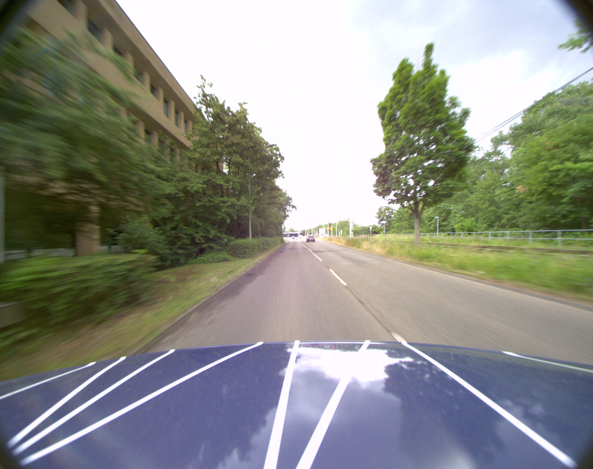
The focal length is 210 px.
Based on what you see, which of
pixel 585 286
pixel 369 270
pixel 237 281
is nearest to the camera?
pixel 585 286

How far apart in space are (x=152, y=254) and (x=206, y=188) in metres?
4.82

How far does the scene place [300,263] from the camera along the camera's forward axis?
12138mm

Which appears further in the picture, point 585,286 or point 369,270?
point 369,270

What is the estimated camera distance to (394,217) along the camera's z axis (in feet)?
208

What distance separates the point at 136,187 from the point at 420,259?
11118 mm

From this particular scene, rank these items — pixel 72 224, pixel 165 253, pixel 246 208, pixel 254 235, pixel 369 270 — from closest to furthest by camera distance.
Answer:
pixel 72 224 < pixel 369 270 < pixel 165 253 < pixel 246 208 < pixel 254 235

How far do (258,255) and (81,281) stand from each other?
1312cm

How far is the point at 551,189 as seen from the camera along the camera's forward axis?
54.9 ft

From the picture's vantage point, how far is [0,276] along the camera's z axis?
3123 millimetres

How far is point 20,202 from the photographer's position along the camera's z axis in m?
4.14

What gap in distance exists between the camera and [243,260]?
1343cm

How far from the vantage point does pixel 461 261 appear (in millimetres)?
8014

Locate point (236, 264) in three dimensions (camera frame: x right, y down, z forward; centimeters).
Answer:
(-356, 159, 1208)

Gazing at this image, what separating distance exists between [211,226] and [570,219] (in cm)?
2773

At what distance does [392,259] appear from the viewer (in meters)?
11.6

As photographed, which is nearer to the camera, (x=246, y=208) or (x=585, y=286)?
(x=585, y=286)

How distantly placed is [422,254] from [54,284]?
1230cm

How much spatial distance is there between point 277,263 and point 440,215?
119 ft

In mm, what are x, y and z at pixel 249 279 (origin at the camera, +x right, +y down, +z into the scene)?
(-1948, 1699, 8384)

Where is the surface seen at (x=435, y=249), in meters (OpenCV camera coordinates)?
(7.84, 0.70, 11.84)

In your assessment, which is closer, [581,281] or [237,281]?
[581,281]

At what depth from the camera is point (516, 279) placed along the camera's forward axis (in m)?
5.45
